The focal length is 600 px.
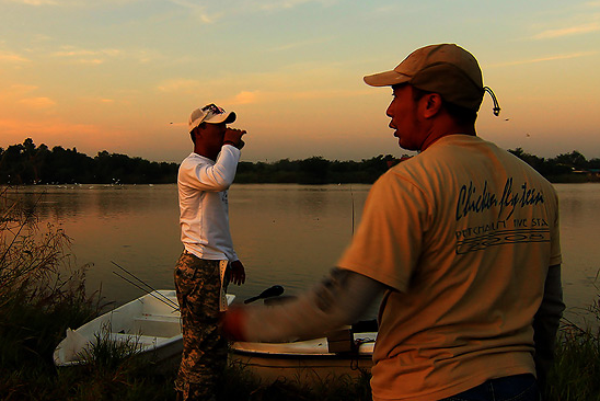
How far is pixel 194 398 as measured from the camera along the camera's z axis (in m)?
4.02

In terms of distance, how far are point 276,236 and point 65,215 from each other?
1417cm

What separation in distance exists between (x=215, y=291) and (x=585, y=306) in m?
9.83

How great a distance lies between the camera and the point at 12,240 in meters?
6.56

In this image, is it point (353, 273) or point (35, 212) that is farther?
point (35, 212)

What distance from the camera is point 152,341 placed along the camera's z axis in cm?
633

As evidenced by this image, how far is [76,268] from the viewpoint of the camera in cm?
1470

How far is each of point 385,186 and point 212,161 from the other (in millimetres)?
2837

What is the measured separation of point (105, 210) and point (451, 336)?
123ft

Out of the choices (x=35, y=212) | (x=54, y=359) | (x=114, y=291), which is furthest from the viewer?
(x=114, y=291)

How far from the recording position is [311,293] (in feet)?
5.14

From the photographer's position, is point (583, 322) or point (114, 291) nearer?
point (583, 322)

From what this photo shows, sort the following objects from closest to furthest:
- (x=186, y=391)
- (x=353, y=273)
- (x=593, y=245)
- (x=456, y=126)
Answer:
(x=353, y=273)
(x=456, y=126)
(x=186, y=391)
(x=593, y=245)

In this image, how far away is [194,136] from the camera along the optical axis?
4.26 meters

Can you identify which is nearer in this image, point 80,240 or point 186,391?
point 186,391

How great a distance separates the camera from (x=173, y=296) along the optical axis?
8580 millimetres

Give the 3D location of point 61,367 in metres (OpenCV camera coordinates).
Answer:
(-2.01, 1.42, 4.87)

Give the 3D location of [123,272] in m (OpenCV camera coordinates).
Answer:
(-4.68, 1.90, 15.45)

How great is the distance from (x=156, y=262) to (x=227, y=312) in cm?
1591

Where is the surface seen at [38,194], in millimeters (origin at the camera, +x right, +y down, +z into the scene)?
(-2992, -68, 6568)

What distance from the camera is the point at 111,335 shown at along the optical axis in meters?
6.04

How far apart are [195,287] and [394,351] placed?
8.33 feet

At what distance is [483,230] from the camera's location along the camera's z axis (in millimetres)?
1623
